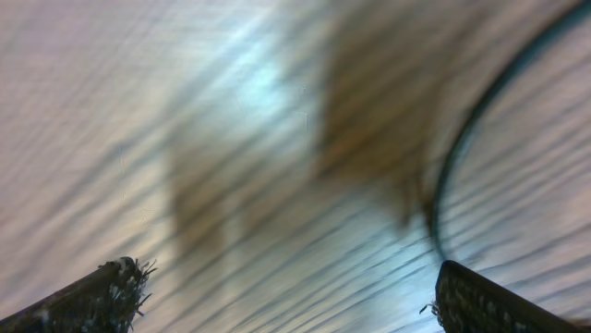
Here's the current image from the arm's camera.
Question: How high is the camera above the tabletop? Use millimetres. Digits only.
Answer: 103

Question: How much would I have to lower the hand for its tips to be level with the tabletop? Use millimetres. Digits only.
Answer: 23

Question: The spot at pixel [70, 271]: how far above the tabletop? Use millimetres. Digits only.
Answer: 0

